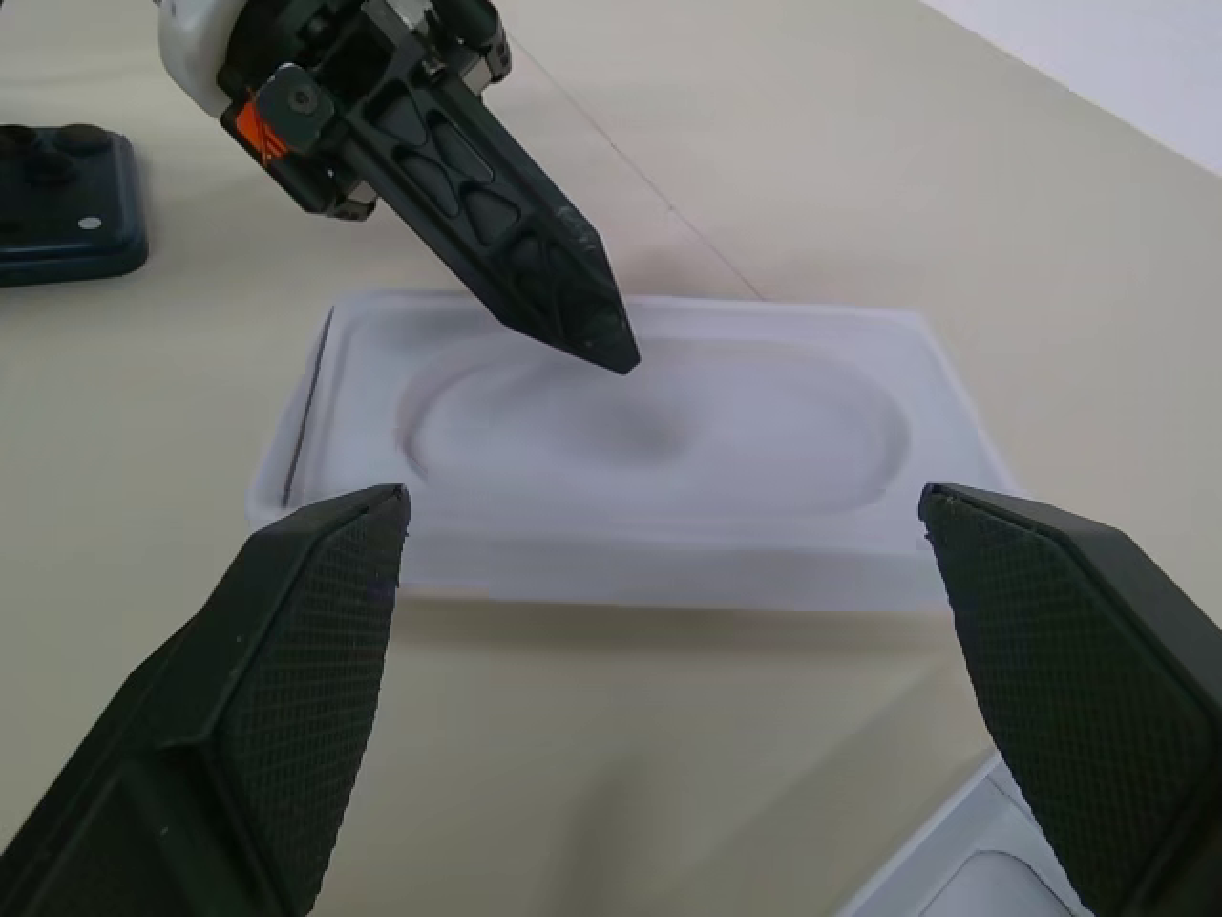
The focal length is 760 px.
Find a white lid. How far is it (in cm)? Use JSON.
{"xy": [749, 472], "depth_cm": 17.2}
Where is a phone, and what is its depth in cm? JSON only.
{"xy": [69, 180], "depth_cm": 25.3}
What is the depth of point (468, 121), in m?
0.158
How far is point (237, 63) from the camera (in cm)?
15.6
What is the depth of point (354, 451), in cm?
15.8
